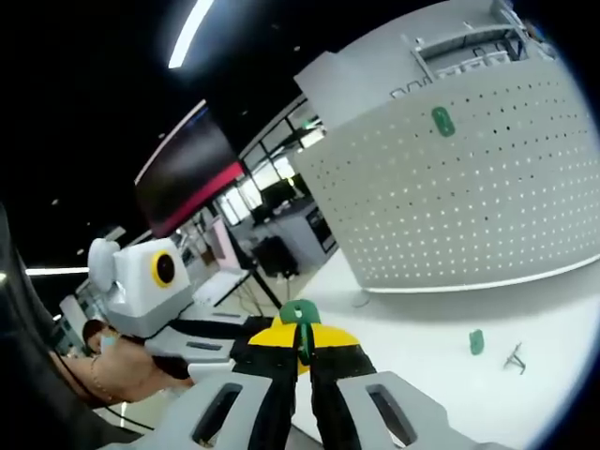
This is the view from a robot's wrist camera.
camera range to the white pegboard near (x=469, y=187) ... 21.8 centimetres
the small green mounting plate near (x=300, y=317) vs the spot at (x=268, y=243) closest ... The small green mounting plate near (x=300, y=317)
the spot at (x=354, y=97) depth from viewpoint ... 220.5 centimetres
